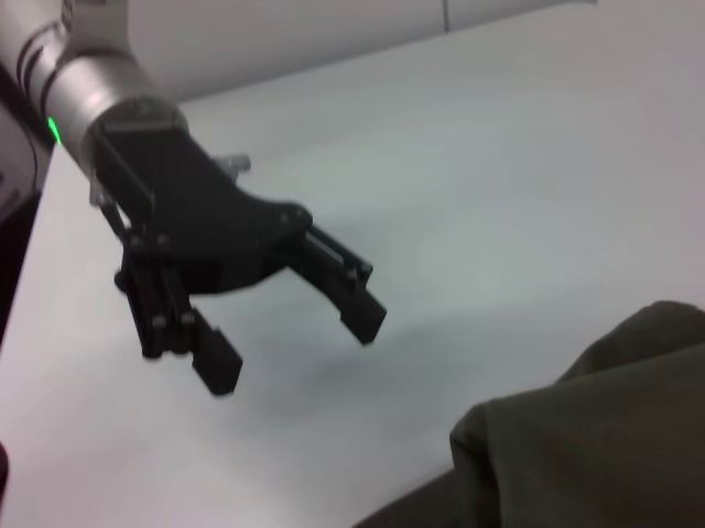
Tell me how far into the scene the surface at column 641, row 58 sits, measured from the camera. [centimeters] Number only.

62.2

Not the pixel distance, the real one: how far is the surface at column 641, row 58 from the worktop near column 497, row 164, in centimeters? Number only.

20.9

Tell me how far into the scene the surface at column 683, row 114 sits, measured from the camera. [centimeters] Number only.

53.7

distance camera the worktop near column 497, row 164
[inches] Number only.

20.9

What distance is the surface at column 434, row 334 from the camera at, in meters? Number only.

0.395

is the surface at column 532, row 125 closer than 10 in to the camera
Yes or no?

No.

